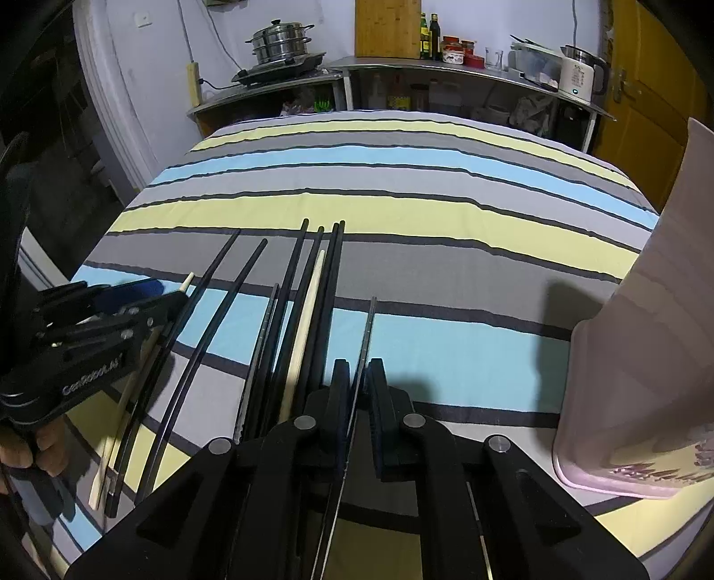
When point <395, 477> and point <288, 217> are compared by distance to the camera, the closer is point <395, 477>.
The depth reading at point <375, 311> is 14 centimeters.
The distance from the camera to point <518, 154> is 25 centimeters.
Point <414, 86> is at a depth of 98 centimeters.
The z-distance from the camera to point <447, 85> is 93 centimeters.
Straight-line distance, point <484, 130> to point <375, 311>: 33 centimeters.
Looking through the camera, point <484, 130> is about 30 centimeters away.
